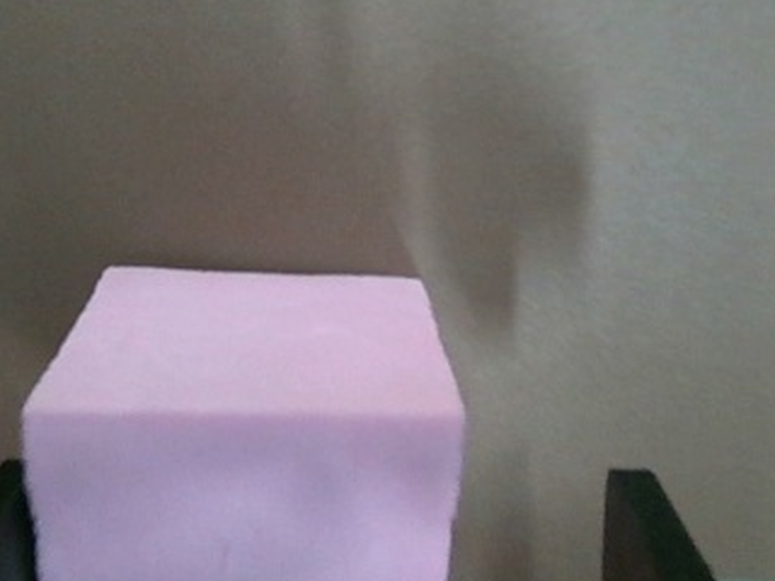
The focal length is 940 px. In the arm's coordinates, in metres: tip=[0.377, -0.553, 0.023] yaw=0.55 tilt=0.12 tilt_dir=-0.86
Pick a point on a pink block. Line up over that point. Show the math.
Pink block: at (248, 519)
Where the gripper would land: (331, 517)
Offset right in the image: about -0.010 m
Offset up in the image: about 0.018 m
Image right, in the arm's axes = (cos(yaw), sin(yaw)) = (cos(0.55), sin(0.55)) = (0.853, 0.523)
Image up, in the arm's axes = (-sin(yaw), cos(yaw)) = (-0.523, 0.853)
Move = offset right * image right + offset up * image up = -0.010 * (0.853, 0.523) + 0.018 * (-0.523, 0.853) = (-0.018, 0.010) m
New position = tip + move = (0.377, -0.553) + (-0.018, 0.010) = (0.359, -0.543) m
Length of the move = sqrt((-0.018)^2 + 0.010^2) = 0.021 m
Lined up before the move (within 0.02 m)? 0.021 >= 0.02, so no
